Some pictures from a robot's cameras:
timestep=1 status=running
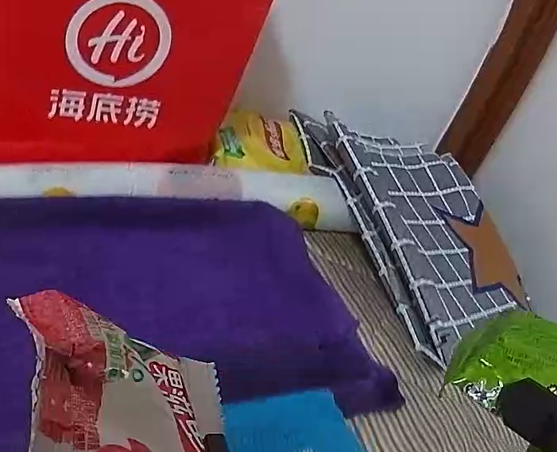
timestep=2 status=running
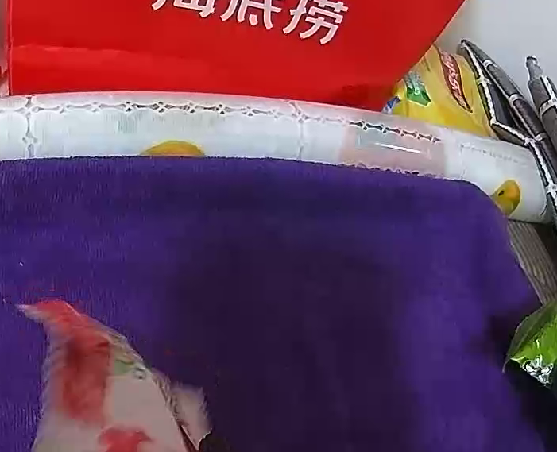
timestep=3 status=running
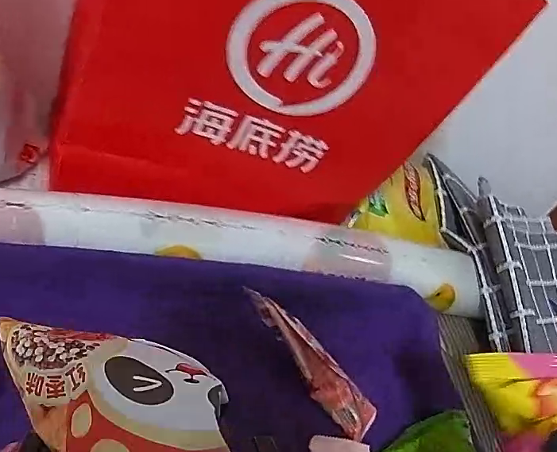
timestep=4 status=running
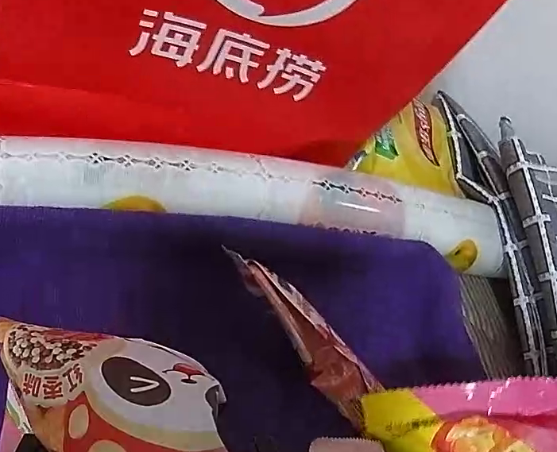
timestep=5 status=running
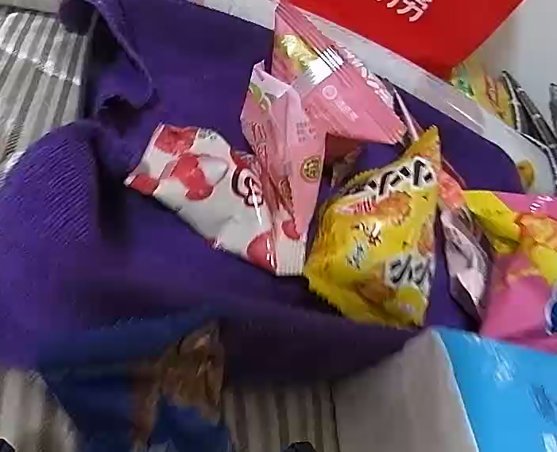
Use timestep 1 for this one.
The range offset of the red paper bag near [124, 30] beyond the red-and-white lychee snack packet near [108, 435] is 0.268 metres.
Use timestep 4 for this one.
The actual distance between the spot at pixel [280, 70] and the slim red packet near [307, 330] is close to 0.128 metres.
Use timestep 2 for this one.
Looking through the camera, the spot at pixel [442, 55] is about 0.390 metres away.
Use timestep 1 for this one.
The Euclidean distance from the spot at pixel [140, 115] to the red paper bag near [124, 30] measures 0.082 metres.
